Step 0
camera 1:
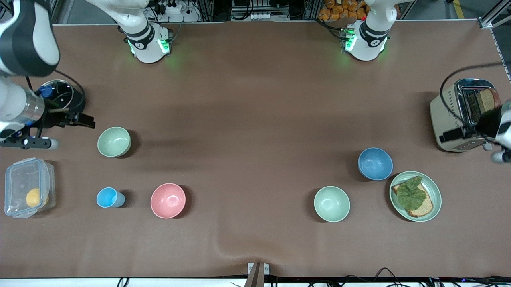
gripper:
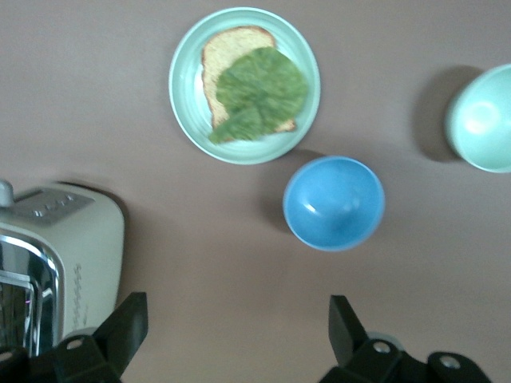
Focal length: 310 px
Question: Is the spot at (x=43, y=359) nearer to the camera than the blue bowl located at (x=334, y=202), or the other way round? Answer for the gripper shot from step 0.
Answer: the spot at (x=43, y=359)

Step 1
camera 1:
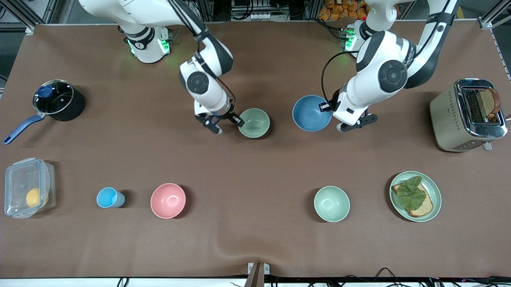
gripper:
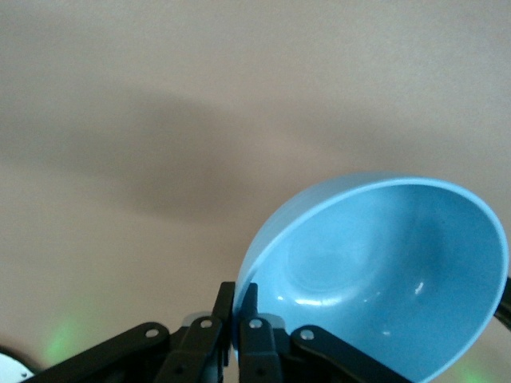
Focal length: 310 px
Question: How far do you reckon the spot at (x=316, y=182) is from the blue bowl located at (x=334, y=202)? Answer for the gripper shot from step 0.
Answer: 0.044m

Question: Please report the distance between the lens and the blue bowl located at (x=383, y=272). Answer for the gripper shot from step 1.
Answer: 0.189m

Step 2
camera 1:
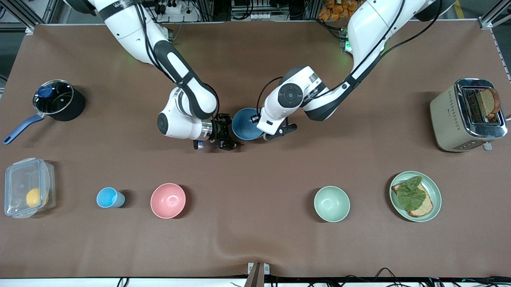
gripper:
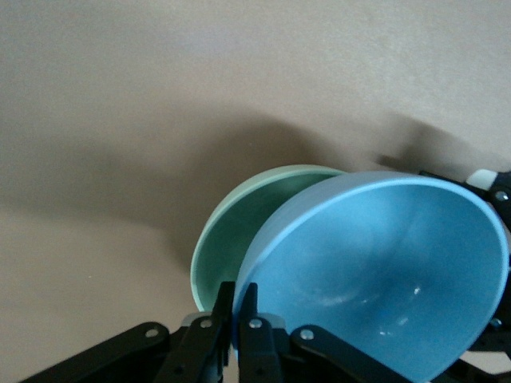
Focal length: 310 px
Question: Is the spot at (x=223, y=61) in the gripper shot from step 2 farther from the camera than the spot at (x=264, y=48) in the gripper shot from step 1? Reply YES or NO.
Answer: NO

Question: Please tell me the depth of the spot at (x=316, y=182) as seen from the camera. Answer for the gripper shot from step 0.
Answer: 0.455m

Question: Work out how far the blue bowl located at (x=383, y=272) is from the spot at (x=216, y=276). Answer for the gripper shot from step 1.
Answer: 0.273m

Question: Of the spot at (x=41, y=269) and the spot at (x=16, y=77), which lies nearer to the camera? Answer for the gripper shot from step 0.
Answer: the spot at (x=41, y=269)

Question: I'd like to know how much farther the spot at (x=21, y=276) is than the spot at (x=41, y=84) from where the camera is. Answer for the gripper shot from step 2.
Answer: 0.058m

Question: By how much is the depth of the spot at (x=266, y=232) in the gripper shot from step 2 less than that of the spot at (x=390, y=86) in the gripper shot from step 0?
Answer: 0.298m

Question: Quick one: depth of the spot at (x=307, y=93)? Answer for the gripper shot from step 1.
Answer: 0.321m

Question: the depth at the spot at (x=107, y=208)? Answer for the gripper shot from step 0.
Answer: 0.436m

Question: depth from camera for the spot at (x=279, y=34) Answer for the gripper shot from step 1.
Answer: 0.295m

